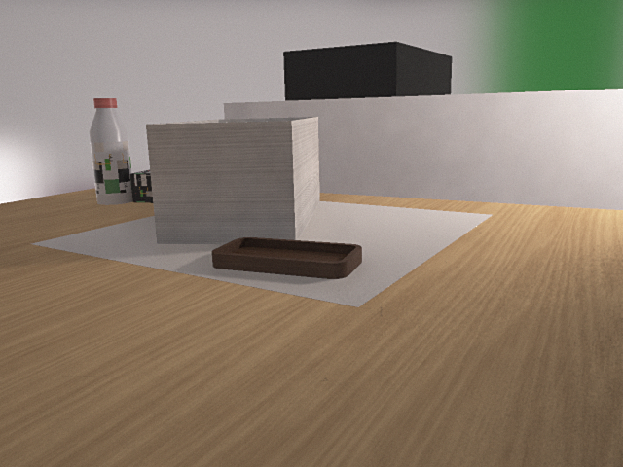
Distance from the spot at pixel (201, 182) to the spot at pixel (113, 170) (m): 0.302 m
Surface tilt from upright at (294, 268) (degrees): 0 degrees
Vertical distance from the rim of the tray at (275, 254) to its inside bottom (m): 0.008 m
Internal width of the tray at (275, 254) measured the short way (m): 0.050 m
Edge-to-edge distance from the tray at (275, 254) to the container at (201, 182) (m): 0.022 m
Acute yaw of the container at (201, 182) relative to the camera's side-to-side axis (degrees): 84 degrees
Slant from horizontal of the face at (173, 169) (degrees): 90 degrees
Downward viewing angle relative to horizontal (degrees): 13 degrees
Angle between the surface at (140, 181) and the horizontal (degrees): 90 degrees
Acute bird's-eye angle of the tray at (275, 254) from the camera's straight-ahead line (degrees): 69 degrees
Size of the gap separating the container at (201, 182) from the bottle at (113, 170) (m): 0.138 m
